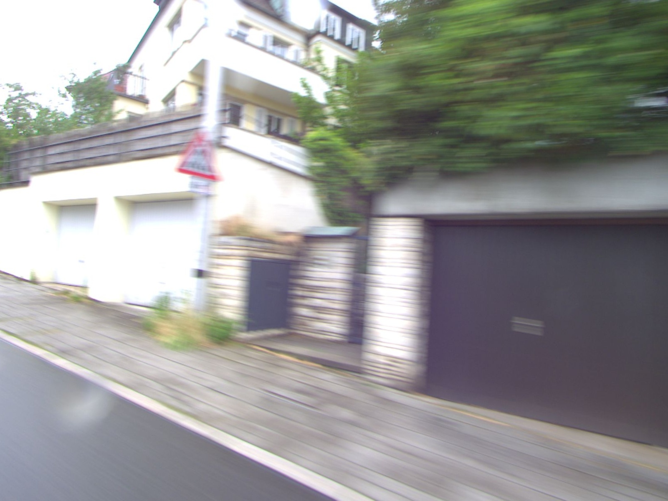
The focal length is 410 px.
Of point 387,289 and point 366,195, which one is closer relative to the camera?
point 387,289

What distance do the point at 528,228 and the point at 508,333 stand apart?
3.91 feet

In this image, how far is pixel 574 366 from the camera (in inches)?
176

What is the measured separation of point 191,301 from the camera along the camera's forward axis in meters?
6.75

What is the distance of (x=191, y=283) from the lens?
7.03 meters

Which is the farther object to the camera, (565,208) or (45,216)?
(45,216)

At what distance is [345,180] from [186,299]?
496 centimetres

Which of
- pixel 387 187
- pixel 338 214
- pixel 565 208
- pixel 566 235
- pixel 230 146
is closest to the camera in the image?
pixel 565 208

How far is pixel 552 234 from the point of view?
15.4 ft

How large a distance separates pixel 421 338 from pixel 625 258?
93.1 inches

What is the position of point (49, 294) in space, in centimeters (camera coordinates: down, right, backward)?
(92, -615, -877)

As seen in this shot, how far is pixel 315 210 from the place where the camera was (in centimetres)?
933

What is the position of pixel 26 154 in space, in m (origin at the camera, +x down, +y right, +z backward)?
(-2.54, -8.46, -11.21)

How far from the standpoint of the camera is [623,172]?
4.06 m

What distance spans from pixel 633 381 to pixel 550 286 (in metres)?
1.18

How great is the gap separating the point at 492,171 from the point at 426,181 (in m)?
0.71

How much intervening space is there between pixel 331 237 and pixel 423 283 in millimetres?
2403

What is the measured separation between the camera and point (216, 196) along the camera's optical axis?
273 inches

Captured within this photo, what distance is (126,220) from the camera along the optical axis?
8.83 metres

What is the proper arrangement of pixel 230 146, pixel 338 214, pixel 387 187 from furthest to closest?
1. pixel 338 214
2. pixel 230 146
3. pixel 387 187

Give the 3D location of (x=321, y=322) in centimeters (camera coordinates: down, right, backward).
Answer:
(124, -23, -736)

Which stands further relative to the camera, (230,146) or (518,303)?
(230,146)

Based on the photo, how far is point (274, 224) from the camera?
8135mm
